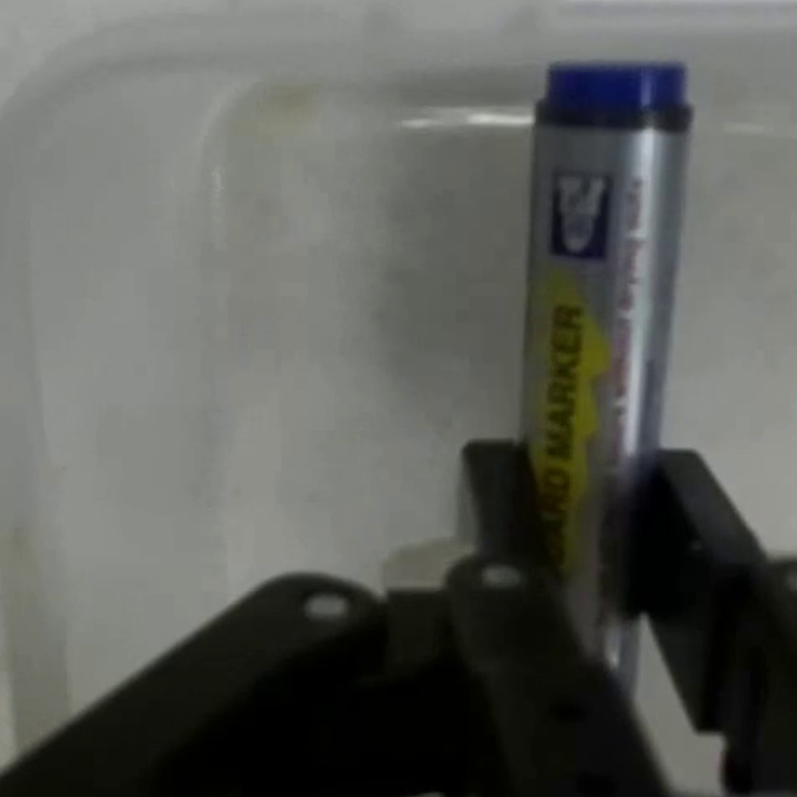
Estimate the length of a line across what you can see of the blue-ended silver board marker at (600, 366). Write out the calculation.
Real size ≈ 1.7 cm
Edge pixels: (524, 360), (663, 372)
Size in the image = √((663 − 524)² + (372 − 360)²) = 140 px
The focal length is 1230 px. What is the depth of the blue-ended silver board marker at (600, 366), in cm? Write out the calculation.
Depth = focal length × real size / size in the image = 1230 × 1.7 / 140 = 14.9 cm
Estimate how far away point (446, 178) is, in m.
0.17
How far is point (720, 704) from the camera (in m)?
0.14
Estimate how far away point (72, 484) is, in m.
0.19
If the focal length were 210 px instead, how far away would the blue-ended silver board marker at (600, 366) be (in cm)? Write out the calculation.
Depth = focal length × real size / size in the image = 210 × 1.7 / 140 = 2.5 cm
